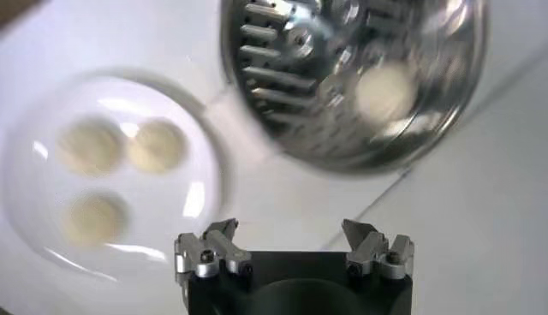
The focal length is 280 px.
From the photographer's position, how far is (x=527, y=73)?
1.916 feet

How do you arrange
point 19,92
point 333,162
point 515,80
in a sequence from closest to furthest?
point 333,162
point 19,92
point 515,80

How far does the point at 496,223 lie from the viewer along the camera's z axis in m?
0.62

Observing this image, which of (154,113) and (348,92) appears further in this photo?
(154,113)

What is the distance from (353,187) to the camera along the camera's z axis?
0.54 metres

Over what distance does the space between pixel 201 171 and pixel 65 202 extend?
0.22 m

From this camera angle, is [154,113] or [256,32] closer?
[256,32]

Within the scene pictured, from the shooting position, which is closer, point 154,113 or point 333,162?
point 333,162

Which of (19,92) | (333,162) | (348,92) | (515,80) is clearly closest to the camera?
(333,162)

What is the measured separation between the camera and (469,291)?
62.9cm

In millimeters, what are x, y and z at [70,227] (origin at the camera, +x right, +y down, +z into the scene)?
(-330, 109, 443)

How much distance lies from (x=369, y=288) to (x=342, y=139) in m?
0.22

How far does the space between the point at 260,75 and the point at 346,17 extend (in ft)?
0.42

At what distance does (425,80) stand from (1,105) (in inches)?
23.09

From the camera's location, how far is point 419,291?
23.62 inches

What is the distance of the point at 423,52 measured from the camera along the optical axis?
14.21 inches

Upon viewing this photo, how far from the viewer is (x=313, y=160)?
0.31 meters

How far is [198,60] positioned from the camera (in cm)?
45.2

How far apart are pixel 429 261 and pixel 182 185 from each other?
53.0 cm

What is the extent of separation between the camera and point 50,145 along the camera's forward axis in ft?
1.38

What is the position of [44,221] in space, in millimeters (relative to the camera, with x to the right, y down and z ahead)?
(-365, 98, 434)

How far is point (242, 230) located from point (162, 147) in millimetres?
200

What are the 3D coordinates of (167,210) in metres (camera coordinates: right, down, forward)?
(-0.184, 0.088, 0.469)
